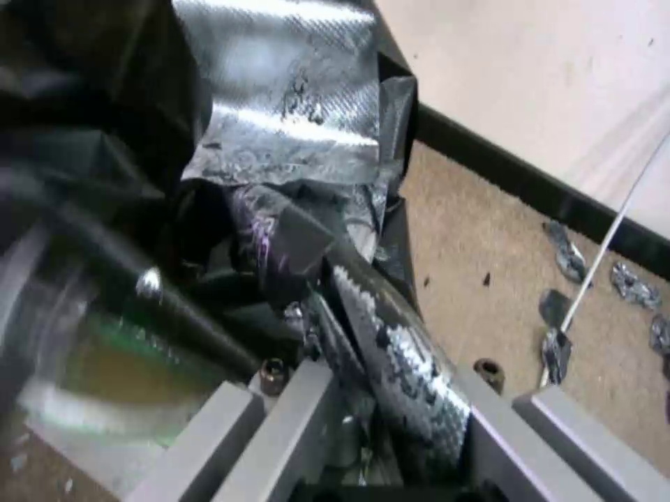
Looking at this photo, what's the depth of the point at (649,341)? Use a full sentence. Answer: Measured from the camera, the point at (649,341) is 52.8 centimetres away.
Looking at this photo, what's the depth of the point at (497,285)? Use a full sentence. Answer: Measured from the camera, the point at (497,285) is 53.8 centimetres away.
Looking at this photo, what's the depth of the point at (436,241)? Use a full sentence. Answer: Measured from the camera, the point at (436,241) is 55.7 centimetres away.
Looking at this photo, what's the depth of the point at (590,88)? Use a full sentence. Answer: Measured from the camera, the point at (590,88) is 47.4 centimetres away.
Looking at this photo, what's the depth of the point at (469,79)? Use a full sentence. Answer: Measured from the camera, the point at (469,79) is 54.6 centimetres away.
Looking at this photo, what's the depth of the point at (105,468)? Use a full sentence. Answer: Measured from the camera, the point at (105,468) is 38.2 centimetres away.
